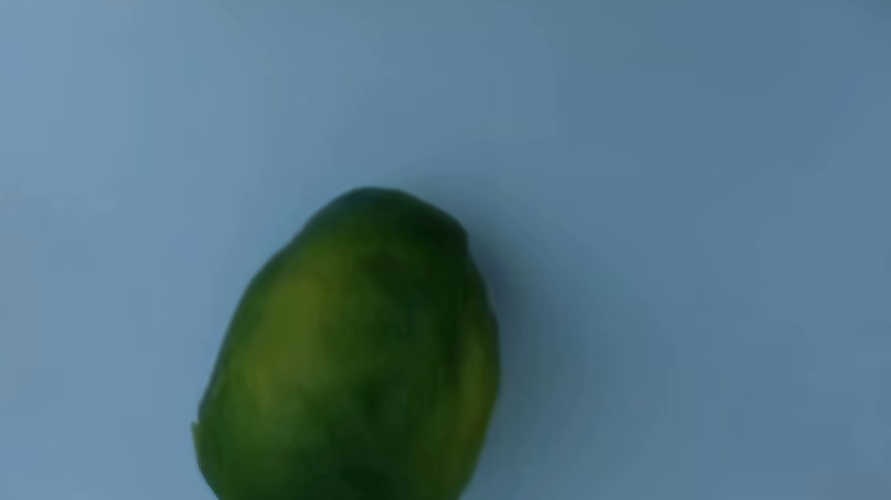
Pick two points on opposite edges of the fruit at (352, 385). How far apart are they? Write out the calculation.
True size ≈ 5.7 cm
Endpoints: (225, 339), (483, 432)
Size in the image = √((483 - 225)² + (432 - 339)²) = 274 px
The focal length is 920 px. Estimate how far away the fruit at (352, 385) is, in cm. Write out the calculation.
Distance from the camera = focal length · true size / size in the image = 920 · 5.7 / 274 = 19.1 cm
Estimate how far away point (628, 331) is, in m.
0.234
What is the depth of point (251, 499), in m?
0.183
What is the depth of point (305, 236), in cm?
19.7
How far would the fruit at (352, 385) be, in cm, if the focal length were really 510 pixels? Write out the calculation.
Distance from the camera = focal length · true size / size in the image = 510 · 5.7 / 274 = 10.6 cm
